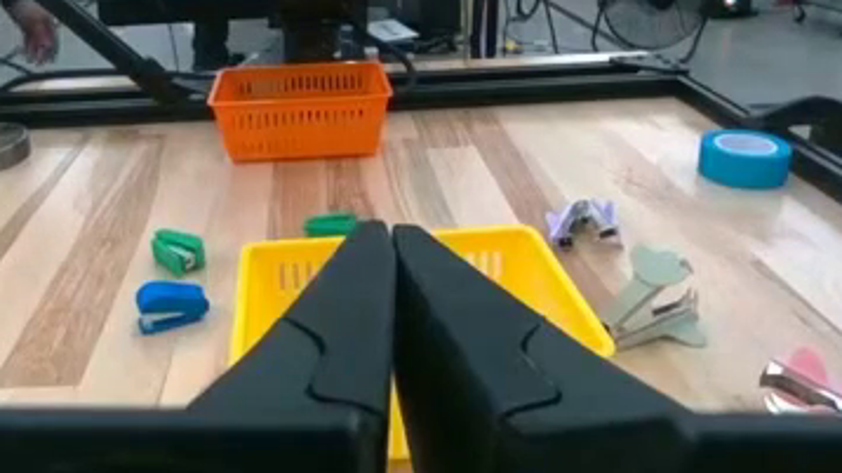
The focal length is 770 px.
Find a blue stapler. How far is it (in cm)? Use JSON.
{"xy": [172, 300], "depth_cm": 42.1}
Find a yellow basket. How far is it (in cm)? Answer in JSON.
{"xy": [509, 252], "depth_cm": 39.1}
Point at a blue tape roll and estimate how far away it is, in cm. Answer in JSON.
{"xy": [744, 156], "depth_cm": 55.6}
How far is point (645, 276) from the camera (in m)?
0.385
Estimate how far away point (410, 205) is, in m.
0.561
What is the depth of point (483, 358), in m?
0.067
